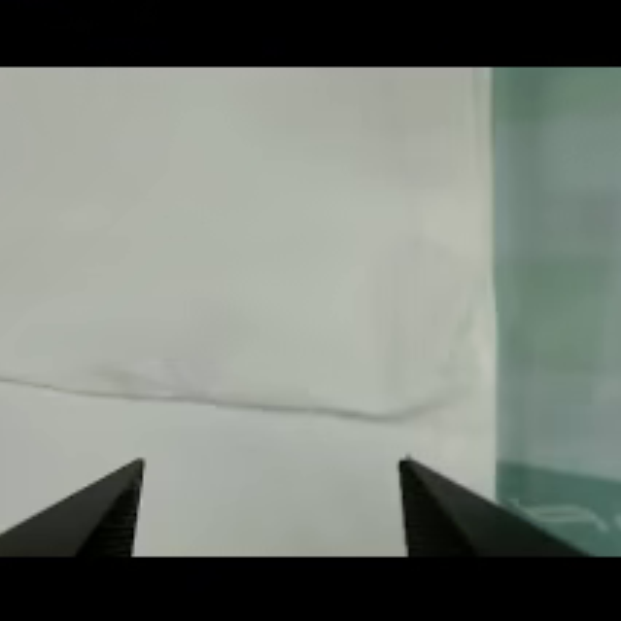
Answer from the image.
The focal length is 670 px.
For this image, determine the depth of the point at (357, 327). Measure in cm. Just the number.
24.5
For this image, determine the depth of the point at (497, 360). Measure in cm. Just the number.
22.6
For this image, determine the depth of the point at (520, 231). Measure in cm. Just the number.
20.4
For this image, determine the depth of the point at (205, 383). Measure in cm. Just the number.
29.6
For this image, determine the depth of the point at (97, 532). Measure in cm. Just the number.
14.9
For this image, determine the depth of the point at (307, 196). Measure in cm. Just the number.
22.8
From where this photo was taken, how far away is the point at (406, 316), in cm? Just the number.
23.3
